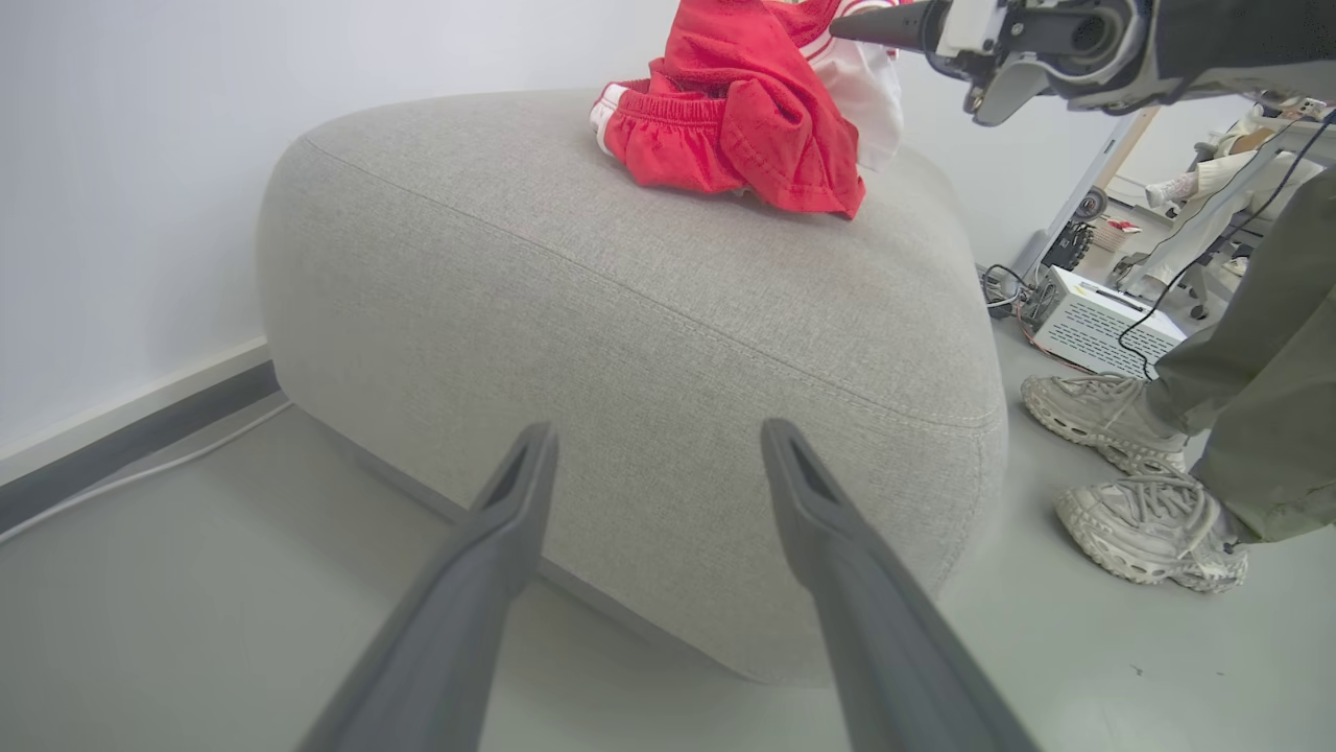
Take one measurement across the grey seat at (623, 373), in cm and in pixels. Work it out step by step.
True span ≈ 52.2 cm
Endpoints: (259, 296), (1008, 456)
Span in pixels = √((1008 − 259)² + (456 − 296)²) = 766 px
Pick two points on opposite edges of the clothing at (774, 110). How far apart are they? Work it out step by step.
True span ≈ 22.3 cm
Endpoints: (591, 110), (901, 110)
Span in pixels = 901 − 591 = 310 px
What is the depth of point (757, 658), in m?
0.339
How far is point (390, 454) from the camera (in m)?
0.393
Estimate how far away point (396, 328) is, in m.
0.332
